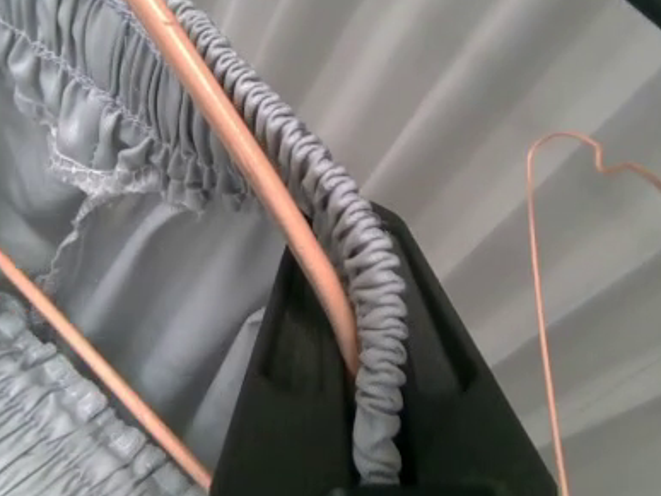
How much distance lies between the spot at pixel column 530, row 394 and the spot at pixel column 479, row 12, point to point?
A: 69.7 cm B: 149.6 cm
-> A
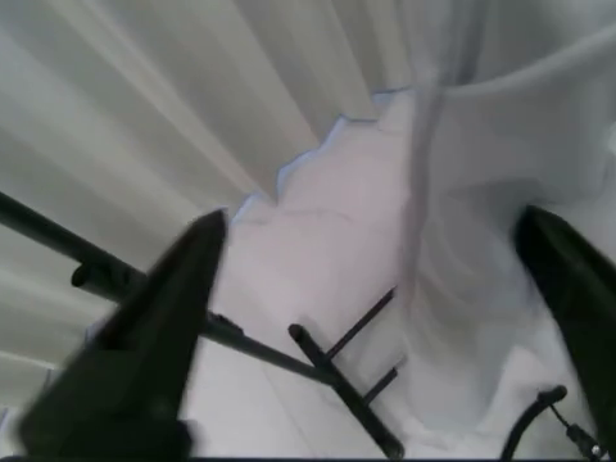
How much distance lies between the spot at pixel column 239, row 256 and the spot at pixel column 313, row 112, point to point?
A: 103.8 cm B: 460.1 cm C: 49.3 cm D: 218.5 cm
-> C
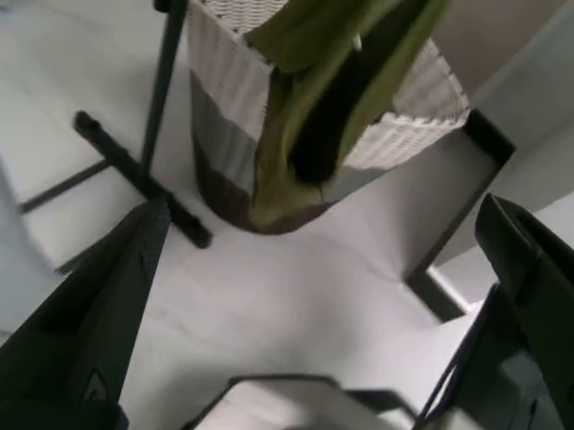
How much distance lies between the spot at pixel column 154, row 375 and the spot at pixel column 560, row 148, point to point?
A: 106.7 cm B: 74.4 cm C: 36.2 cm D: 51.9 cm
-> A
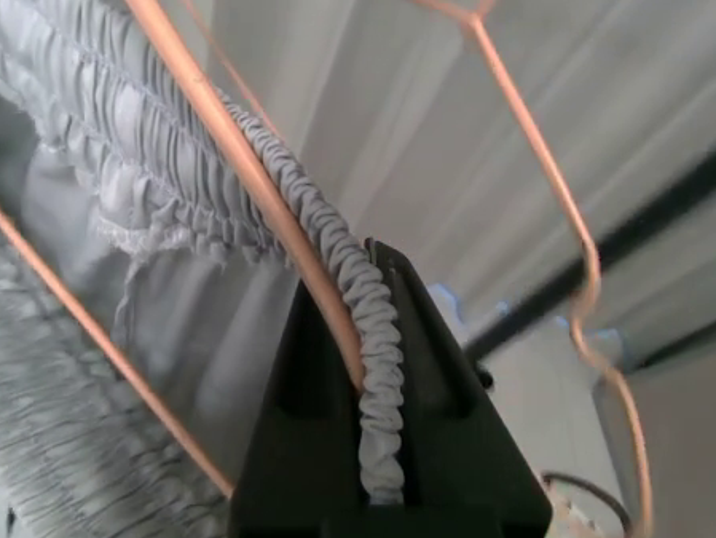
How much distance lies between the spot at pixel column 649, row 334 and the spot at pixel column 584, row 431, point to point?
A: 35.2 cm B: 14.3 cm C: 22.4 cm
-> A
